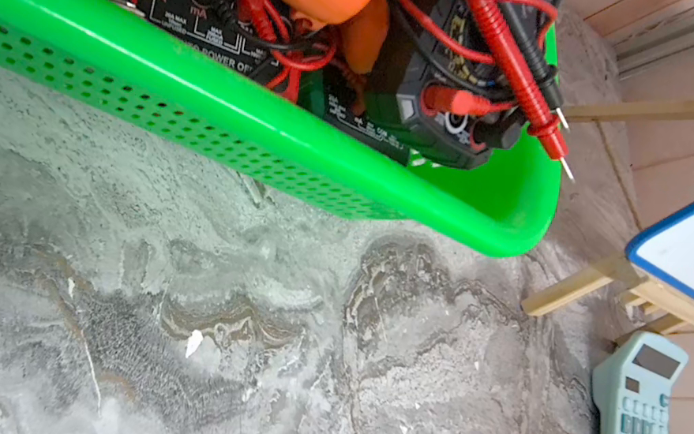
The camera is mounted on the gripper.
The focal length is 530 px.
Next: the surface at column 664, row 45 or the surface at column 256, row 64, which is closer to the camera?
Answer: surface at column 256, row 64
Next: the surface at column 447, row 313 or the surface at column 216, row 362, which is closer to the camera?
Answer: surface at column 216, row 362
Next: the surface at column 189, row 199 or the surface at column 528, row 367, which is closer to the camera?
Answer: surface at column 189, row 199
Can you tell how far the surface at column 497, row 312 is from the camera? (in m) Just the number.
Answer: 0.433
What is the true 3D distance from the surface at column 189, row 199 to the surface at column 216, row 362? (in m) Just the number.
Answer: 0.073
